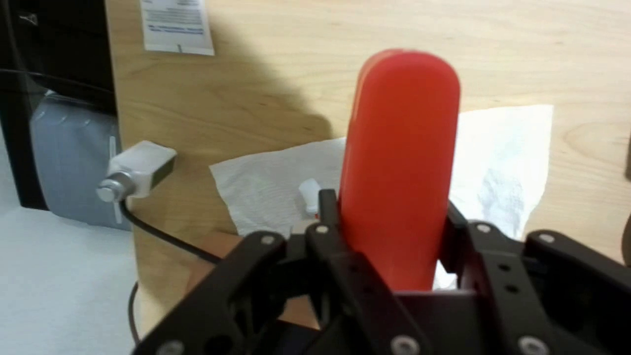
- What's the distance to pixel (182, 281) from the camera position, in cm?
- 37.1 cm.
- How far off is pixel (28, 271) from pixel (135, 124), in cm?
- 91.3 cm.
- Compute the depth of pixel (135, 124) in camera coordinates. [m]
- 0.310 m.
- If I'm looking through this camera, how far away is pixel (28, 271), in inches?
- 37.0 in.
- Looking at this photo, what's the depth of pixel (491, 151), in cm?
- 29.9 cm.
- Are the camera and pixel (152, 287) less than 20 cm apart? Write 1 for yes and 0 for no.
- 0
